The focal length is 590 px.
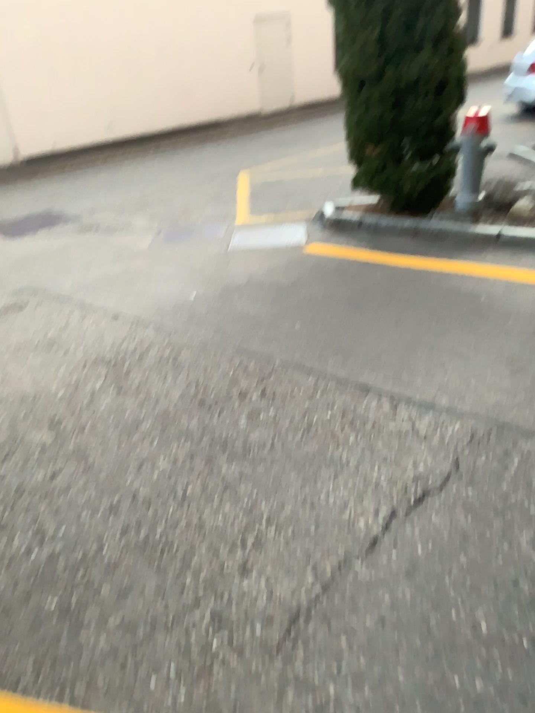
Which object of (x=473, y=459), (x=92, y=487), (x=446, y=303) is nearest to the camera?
(x=473, y=459)

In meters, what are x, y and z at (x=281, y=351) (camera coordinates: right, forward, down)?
(0.09, 3.43, 0.01)

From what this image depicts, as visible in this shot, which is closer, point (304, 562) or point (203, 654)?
point (203, 654)

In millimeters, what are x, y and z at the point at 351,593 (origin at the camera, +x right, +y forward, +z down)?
(264, 1834, 761)

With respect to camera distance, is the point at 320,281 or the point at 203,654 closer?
the point at 203,654

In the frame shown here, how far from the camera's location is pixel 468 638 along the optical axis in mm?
1651

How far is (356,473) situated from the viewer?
235 centimetres

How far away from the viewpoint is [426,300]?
3.85 metres

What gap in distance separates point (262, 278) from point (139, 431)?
2.12 metres

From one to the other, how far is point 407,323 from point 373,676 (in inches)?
91.2

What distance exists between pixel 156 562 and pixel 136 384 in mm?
1360

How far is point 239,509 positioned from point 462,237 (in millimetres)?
3473

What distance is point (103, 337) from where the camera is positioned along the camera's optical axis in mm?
3941

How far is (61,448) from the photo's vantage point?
2.77m

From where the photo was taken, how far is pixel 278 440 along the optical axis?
262cm

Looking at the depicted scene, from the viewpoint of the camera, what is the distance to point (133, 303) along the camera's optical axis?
175 inches

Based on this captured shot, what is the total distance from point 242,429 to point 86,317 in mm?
2087

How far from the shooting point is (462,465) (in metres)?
2.29

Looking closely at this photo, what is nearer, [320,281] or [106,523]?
[106,523]

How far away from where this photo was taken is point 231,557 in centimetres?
204

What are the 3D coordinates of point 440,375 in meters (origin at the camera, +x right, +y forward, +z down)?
(0.87, 2.94, 0.14)

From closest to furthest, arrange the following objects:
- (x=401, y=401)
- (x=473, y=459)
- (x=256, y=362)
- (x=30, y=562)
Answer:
(x=30, y=562) → (x=473, y=459) → (x=401, y=401) → (x=256, y=362)

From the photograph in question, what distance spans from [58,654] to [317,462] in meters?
1.16
